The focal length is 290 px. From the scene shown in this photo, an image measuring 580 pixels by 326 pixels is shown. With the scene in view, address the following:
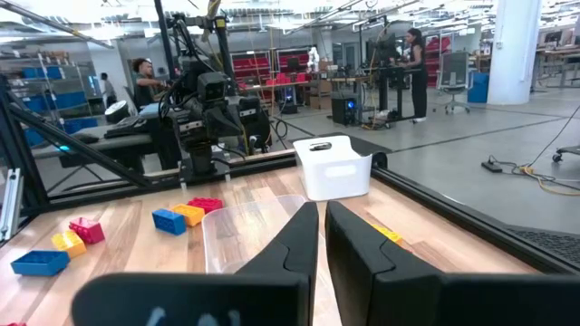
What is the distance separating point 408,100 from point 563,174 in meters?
2.631

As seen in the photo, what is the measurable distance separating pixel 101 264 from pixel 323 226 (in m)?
0.328

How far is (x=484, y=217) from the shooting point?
440 mm

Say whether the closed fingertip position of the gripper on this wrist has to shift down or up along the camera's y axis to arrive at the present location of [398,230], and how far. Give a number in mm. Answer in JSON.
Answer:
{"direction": "down", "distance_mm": 81}

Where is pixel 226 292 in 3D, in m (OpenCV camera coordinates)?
(-0.008, 0.015, 0.035)

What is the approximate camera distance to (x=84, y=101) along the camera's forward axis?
4.128 meters

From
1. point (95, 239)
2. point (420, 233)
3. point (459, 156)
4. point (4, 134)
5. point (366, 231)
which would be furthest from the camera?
point (459, 156)

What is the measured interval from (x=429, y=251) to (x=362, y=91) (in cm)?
459.5

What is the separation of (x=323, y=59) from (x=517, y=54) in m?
2.930

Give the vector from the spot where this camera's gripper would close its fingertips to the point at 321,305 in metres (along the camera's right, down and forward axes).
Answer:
(0.019, 0.133, 0.208)

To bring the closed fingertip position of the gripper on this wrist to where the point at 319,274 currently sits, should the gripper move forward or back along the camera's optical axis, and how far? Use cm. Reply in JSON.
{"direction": "forward", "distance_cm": 25.6}

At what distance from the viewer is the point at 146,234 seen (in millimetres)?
490

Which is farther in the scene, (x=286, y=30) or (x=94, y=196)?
(x=286, y=30)

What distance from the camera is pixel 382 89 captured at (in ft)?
15.343

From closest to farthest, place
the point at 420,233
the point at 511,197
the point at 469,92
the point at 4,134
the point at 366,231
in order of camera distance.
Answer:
the point at 366,231 → the point at 420,233 → the point at 4,134 → the point at 511,197 → the point at 469,92

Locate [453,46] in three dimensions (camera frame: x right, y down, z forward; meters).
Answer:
(2.680, -1.988, 4.910)

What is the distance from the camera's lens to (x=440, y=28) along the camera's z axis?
4827 mm

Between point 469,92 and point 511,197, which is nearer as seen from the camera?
point 511,197

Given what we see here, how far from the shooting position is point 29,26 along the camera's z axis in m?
3.817

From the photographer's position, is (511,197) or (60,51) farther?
(60,51)

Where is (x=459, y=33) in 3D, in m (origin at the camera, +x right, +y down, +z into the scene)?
(2.718, -2.159, 4.812)

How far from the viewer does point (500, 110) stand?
4794 mm

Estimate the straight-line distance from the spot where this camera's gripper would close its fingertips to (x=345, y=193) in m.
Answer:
0.478

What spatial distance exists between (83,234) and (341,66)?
464.7 centimetres

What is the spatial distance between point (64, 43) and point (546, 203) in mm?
5680

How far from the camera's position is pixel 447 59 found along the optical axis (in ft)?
16.094

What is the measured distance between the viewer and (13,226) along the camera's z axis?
54.7cm
